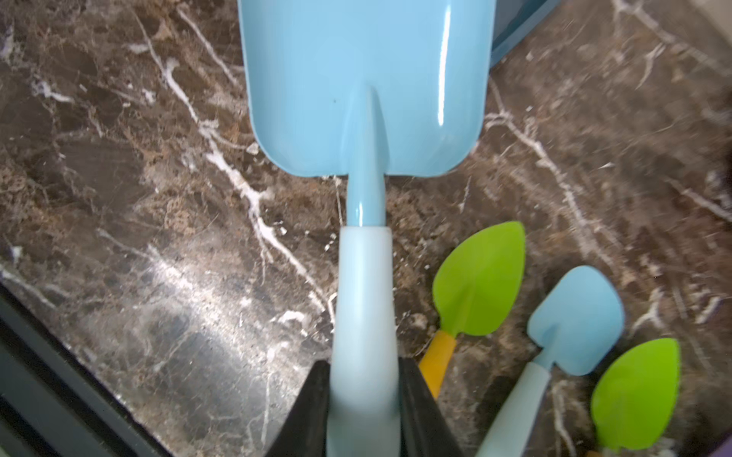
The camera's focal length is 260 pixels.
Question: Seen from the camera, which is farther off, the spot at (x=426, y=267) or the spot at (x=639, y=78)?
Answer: The spot at (x=639, y=78) is farther.

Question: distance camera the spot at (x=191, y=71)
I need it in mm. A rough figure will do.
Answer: Roughly 222 mm from the viewpoint.

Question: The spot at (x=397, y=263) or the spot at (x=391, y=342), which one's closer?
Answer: The spot at (x=391, y=342) is in front.

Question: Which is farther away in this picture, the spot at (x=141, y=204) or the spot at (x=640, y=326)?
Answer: My answer is the spot at (x=640, y=326).

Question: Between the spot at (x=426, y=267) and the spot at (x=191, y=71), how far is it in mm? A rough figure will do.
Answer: It's about 262 mm.

